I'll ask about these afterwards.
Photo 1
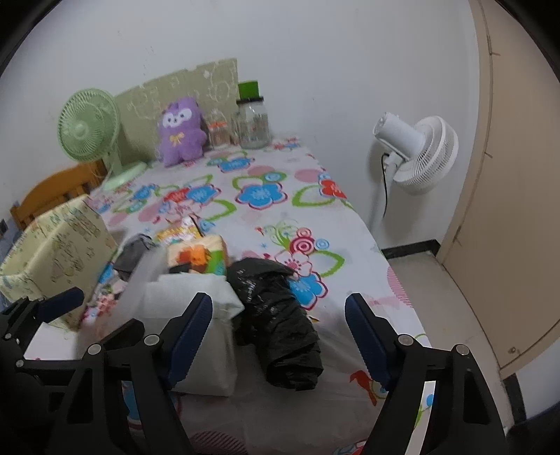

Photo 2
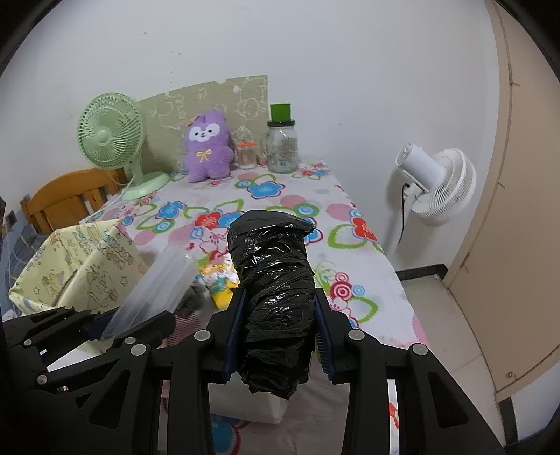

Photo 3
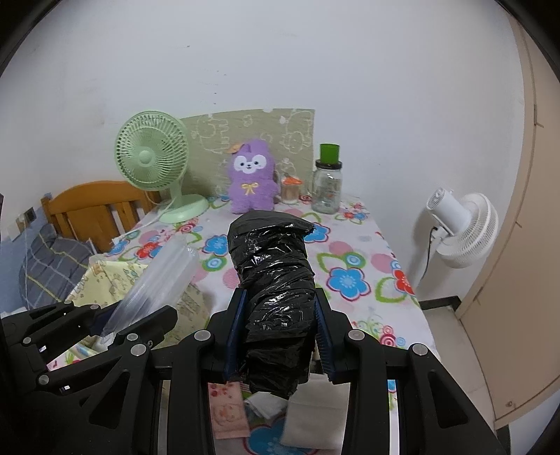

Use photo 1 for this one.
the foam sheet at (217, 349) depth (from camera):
126 mm
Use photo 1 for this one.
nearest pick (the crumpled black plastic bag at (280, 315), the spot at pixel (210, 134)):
the crumpled black plastic bag at (280, 315)
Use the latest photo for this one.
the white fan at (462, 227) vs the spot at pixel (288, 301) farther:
the white fan at (462, 227)
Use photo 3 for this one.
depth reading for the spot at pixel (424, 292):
1002 mm
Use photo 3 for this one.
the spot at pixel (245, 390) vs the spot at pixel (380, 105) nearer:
the spot at pixel (245, 390)
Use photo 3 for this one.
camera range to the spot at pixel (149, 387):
52 mm
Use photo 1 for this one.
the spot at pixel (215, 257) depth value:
180 mm
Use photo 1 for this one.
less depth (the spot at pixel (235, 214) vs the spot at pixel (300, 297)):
the spot at pixel (300, 297)
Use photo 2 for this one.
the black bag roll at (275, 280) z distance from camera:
112 mm
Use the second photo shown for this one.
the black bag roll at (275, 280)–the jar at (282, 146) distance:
485 mm
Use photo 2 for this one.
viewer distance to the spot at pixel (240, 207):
427 mm
